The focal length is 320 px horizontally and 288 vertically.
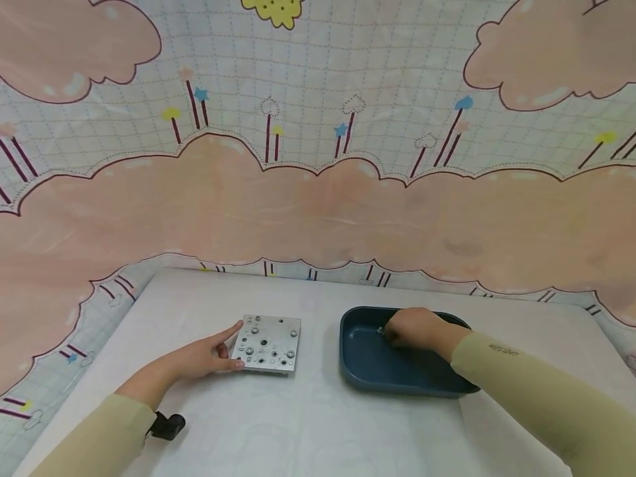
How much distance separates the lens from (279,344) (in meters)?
0.58

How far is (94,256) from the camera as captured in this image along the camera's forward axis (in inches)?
21.77

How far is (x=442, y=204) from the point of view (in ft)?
1.84

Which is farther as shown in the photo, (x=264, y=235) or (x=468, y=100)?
(x=264, y=235)

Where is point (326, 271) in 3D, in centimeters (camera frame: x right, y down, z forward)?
(1.9, 8.5, 73.7)

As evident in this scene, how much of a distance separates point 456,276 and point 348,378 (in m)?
0.34

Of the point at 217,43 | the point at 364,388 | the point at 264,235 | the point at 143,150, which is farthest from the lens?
the point at 264,235

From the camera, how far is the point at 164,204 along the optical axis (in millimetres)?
557

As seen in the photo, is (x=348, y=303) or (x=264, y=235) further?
(x=348, y=303)

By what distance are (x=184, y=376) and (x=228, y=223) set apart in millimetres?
297

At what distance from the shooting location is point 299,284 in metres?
0.77

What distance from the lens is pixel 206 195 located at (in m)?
0.55

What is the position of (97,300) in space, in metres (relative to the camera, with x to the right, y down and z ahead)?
(-0.419, 0.129, 0.593)

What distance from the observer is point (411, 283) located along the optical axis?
0.73 m

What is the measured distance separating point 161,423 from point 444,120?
24.05 inches

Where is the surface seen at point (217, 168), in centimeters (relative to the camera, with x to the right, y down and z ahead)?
(-16.3, -12.7, 51.2)

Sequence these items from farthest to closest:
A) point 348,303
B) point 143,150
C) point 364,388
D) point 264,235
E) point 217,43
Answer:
1. point 348,303
2. point 264,235
3. point 364,388
4. point 143,150
5. point 217,43

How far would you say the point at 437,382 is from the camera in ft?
1.86

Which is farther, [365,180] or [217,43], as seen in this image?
[365,180]

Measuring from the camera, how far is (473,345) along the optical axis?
1.459ft

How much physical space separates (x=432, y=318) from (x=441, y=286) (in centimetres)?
21.3

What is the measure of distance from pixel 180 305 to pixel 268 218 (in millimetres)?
311

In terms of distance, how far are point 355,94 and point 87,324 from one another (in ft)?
2.08
